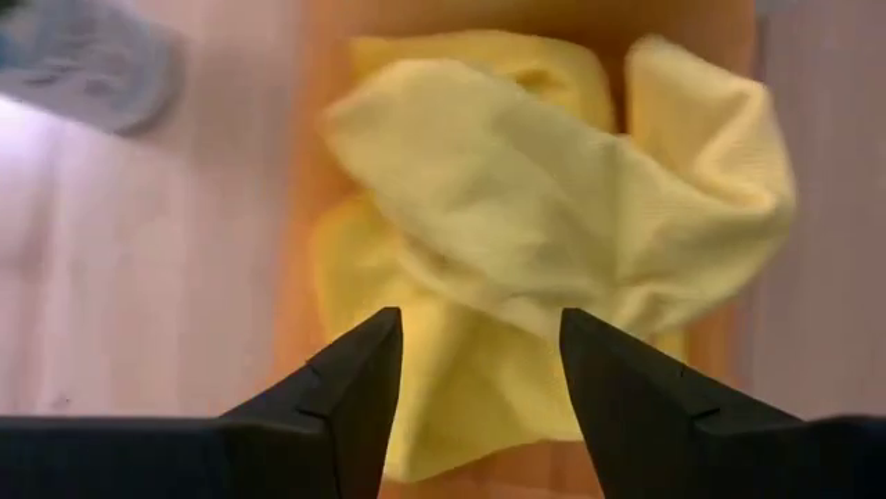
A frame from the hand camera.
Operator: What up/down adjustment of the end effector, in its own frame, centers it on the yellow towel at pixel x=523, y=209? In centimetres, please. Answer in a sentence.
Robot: You need 1.5 centimetres up.
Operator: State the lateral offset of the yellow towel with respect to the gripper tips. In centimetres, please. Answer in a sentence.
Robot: It comes to 1.8 centimetres right.
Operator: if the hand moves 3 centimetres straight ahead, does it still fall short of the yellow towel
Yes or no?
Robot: Yes.
